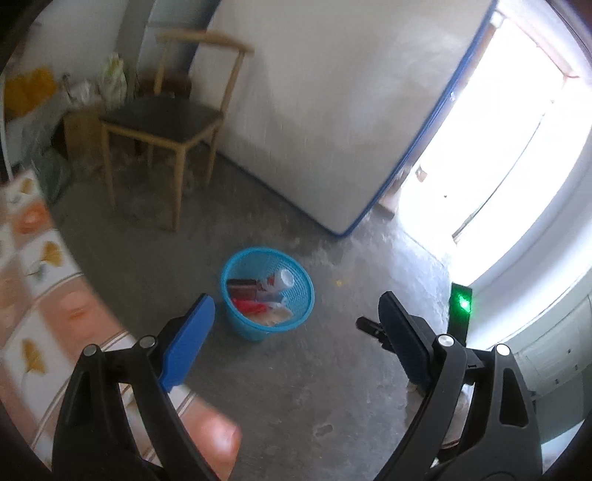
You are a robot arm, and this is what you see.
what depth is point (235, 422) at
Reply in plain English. I'd estimate 18.0 inches.
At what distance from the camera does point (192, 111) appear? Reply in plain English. 26.6 inches or so.
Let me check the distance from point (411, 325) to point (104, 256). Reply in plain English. Around 35.5 inches.
